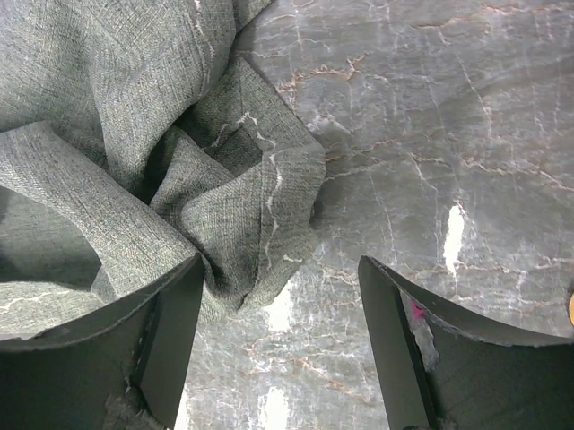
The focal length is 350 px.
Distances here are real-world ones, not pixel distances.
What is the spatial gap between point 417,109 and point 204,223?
0.118 meters

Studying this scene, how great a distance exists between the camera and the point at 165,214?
0.182 m

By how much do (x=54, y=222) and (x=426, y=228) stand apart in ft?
0.875

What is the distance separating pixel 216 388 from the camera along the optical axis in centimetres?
24.9

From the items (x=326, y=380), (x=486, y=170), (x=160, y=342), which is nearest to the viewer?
(x=160, y=342)

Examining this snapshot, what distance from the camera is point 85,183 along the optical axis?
6.81 inches

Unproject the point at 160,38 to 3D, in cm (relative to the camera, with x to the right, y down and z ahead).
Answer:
(-6.3, -8.9, 17.5)

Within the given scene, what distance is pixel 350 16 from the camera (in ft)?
0.575

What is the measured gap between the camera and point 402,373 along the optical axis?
0.097 meters

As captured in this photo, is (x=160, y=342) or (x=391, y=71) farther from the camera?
(x=391, y=71)

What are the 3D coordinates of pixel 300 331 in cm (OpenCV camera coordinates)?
(1.0, 7.2, 21.8)

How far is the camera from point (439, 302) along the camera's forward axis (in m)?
0.094

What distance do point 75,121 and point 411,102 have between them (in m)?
0.208

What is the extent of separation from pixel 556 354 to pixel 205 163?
168 millimetres

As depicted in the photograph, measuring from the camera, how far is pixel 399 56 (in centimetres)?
17.2

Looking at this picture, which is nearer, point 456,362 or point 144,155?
point 456,362

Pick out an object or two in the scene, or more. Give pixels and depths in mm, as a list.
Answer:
- napkin [233,206]: 162 mm

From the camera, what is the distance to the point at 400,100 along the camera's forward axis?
0.175 meters
